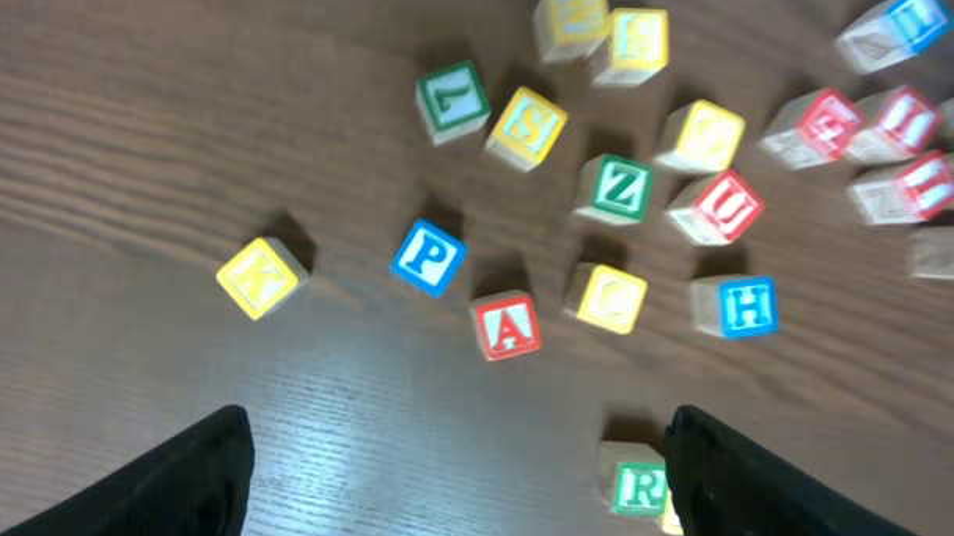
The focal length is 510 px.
**Question:** Using pixel coordinates with the origin at the top-left corner, does the blue block at [431, 253] have a smaller x value than the yellow block at [616, 291]?
**Answer:** Yes

**Question:** Taking x as the pixel column, increasing rightward, which object would argmin over x return: the cube at [902, 25] or the blue block at [431, 253]?
**Answer:** The blue block

**Question:** Which sideways nudge to the cube at [902, 25] is the risky one with the yellow block at [616, 291] nearby, right or left from the camera's view?
**Answer:** Left

